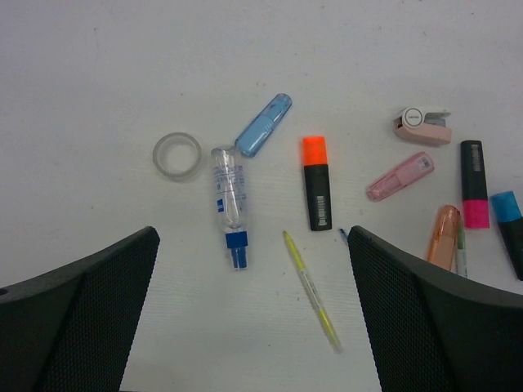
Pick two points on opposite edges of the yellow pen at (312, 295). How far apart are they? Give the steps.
Actual span: about 14.7 cm
Endpoints: (283, 231), (339, 353)
Span in the image = sqrt((339 - 283)^2 + (353 - 231)^2) = 134 px
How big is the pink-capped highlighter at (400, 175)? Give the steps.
Actual span: about 8.6 cm
Endpoints: (367, 194), (431, 159)
Span in the image = sqrt((431 - 367)^2 + (194 - 159)^2) = 73 px
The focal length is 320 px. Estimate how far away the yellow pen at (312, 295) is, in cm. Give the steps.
Depth = focal length * actual span / span in the image = 320 * 14.7 / 134 = 35.1 cm
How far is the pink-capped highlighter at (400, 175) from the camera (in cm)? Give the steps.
Depth = focal length * actual span / span in the image = 320 * 8.6 / 73 = 37.7 cm
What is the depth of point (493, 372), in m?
0.062
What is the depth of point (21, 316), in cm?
6.8
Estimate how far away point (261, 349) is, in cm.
34.1
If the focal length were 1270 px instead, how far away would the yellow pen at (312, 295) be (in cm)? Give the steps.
Depth = focal length * actual span / span in the image = 1270 * 14.7 / 134 = 139.3 cm
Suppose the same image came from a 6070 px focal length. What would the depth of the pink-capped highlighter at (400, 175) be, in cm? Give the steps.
Depth = focal length * actual span / span in the image = 6070 * 8.6 / 73 = 715.1 cm
